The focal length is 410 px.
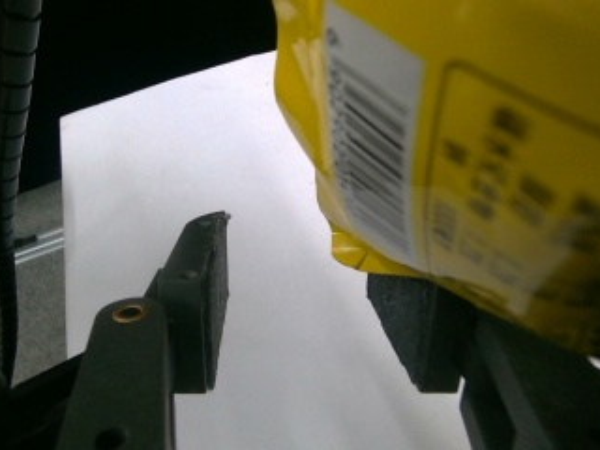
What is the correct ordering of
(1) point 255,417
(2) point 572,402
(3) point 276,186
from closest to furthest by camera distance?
(2) point 572,402, (1) point 255,417, (3) point 276,186

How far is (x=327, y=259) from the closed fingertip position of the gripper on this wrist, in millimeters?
109

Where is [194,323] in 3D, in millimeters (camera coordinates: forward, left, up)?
(74, 20, -18)

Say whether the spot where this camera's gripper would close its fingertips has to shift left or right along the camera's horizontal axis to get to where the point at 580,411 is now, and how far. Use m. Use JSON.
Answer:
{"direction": "right", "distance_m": 0.034}

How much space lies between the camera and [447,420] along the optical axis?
16.5cm

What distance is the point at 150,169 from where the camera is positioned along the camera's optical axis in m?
0.281

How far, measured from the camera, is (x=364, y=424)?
0.545ft

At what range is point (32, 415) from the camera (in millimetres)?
59

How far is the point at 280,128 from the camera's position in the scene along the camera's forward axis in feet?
0.977

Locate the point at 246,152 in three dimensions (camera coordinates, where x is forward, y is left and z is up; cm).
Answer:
(28.3, 3.8, 5.0)

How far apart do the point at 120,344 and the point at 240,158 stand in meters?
0.229

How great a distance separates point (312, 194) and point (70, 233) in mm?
156

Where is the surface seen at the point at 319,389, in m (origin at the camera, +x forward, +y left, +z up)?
(0.177, -0.008, -0.071)

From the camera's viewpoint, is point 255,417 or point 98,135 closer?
point 255,417

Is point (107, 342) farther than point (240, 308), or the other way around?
point (240, 308)

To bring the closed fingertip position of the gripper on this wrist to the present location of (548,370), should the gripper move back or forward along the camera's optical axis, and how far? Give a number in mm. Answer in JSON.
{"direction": "back", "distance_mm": 55}

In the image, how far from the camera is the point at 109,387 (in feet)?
0.173

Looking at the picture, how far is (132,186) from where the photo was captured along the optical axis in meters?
0.271

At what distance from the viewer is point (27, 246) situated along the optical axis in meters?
1.080

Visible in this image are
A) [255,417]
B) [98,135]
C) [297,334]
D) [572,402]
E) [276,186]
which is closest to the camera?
[572,402]

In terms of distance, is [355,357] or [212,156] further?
[212,156]

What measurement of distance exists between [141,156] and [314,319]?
0.182 m

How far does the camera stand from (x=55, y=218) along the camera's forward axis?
44.82 inches

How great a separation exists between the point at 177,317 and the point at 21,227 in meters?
1.315

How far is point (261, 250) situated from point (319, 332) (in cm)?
5.9

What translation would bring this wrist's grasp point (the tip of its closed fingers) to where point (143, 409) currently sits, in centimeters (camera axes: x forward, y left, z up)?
(-6.3, 2.0, -1.7)

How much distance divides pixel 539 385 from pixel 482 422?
0.017 metres
